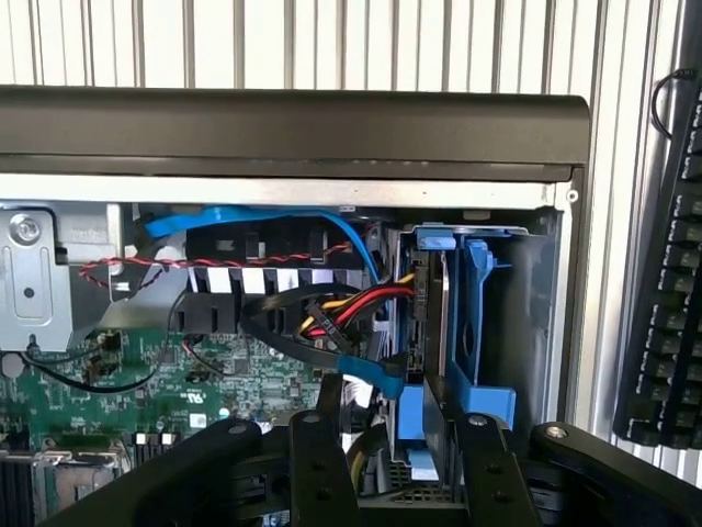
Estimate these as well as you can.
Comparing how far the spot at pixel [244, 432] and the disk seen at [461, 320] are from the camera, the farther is the disk seen at [461, 320].
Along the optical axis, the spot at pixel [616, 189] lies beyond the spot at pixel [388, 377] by 0.196 m.
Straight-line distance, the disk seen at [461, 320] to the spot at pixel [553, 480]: 0.153 m.
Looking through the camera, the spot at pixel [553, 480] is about 0.095 m away.
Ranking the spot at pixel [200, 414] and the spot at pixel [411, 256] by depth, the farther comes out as the spot at pixel [200, 414].
